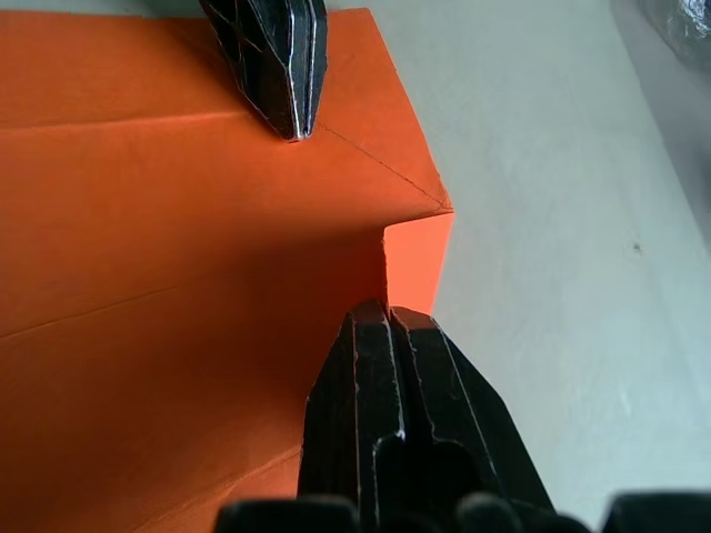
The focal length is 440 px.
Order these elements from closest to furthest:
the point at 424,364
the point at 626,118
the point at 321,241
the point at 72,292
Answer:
the point at 424,364
the point at 72,292
the point at 321,241
the point at 626,118

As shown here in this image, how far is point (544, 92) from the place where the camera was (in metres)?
0.20

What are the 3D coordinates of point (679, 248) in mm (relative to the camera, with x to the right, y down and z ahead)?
(159, -8, 211)

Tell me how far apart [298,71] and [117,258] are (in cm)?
6.4

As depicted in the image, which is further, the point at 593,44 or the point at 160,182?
the point at 593,44

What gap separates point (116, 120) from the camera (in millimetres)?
108

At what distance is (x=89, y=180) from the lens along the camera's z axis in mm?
102

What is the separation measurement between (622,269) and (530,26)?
0.13m

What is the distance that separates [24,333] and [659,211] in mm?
255

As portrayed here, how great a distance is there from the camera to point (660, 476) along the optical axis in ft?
0.50

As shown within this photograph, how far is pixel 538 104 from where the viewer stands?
0.632ft

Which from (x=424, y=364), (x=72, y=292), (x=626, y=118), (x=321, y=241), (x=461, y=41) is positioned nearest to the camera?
(x=424, y=364)

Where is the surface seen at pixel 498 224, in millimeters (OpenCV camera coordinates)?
(50, -14, 153)

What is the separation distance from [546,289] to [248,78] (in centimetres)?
12.0

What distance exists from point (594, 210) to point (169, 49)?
17.3 centimetres

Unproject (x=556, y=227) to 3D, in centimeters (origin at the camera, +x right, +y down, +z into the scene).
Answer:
(7.8, -1.4, 17.0)

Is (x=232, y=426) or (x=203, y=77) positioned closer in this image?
(x=232, y=426)

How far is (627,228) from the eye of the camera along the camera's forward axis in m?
0.19

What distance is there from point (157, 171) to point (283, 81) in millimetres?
39

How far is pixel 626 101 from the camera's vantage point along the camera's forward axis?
9.22 inches

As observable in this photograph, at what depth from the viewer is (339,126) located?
134 millimetres

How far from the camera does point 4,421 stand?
0.259 feet

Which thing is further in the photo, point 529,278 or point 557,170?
point 557,170
